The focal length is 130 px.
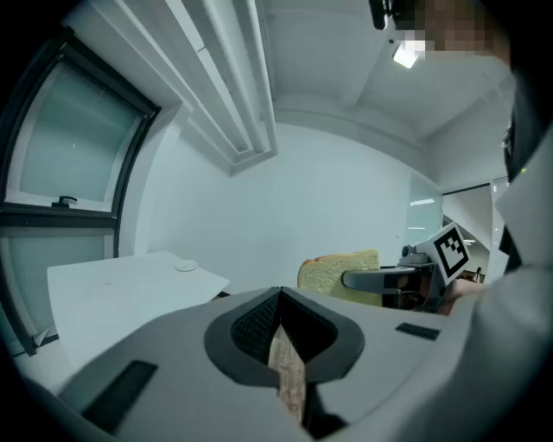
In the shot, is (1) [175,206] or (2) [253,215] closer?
(1) [175,206]

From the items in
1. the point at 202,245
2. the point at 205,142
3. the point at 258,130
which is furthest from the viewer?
the point at 202,245

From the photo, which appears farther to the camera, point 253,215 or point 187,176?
point 253,215

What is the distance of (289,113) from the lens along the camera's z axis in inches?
63.08

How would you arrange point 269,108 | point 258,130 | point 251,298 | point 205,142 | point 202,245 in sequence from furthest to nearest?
point 202,245 → point 258,130 → point 205,142 → point 269,108 → point 251,298

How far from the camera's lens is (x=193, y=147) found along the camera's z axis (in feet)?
2.84

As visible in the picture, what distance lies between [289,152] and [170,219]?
4.695ft

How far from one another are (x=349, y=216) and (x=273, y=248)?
900 millimetres

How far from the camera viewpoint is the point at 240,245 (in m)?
1.42

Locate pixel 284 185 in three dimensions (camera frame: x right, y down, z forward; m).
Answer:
(0.082, -0.411, 1.440)

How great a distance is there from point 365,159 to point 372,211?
2.207ft

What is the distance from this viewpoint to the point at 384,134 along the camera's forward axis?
55.39 inches

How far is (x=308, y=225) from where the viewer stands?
135.9 cm

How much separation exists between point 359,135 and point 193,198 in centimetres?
219.3

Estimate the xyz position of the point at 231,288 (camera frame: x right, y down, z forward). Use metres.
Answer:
(-0.539, 0.787, 1.374)

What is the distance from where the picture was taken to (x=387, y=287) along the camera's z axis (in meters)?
0.12

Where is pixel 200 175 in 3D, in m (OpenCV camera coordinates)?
(-0.701, -0.421, 1.060)

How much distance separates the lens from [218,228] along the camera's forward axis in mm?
1472

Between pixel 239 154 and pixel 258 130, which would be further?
pixel 239 154

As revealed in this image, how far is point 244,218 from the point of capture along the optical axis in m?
1.45

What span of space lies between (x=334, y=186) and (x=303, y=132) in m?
0.85

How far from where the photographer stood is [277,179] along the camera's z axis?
145.7cm

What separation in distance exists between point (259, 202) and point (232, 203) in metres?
0.34
